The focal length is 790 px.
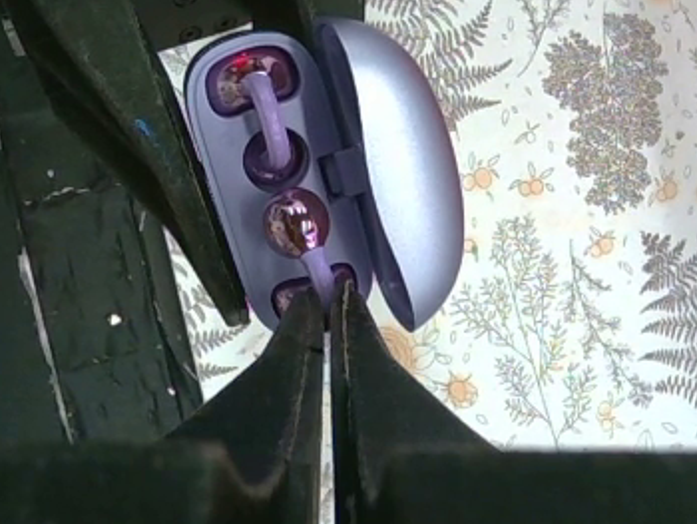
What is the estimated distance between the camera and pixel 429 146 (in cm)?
14.0

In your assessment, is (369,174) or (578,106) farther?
(578,106)

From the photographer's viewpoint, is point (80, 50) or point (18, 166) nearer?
point (80, 50)

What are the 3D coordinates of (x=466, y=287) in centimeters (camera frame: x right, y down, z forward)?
(7.3, 1.6, 49.0)

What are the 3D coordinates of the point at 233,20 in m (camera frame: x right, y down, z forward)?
(-0.031, -0.064, 0.205)

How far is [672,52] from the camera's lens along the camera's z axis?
514mm

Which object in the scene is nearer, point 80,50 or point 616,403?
point 80,50

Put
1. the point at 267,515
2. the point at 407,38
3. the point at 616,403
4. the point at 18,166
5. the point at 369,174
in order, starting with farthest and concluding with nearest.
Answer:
the point at 616,403
the point at 407,38
the point at 18,166
the point at 369,174
the point at 267,515

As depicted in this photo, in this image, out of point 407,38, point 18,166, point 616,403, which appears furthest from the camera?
point 616,403

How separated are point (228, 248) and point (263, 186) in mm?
20

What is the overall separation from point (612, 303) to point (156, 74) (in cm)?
42.2

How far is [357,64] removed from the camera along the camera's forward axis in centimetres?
13.4

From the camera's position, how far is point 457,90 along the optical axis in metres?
0.483

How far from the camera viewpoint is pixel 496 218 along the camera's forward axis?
49.3 centimetres

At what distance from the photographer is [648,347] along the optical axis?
51.9cm

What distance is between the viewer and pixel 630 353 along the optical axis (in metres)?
0.516

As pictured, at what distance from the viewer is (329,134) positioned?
0.155 metres

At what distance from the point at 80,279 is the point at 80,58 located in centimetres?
31.9

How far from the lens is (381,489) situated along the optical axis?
0.043 m

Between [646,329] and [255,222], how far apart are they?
0.423 m

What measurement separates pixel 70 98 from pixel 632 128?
0.419 metres

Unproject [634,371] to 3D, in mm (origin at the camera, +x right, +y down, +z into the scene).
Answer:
(186, 71, 518)

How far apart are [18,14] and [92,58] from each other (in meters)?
0.029
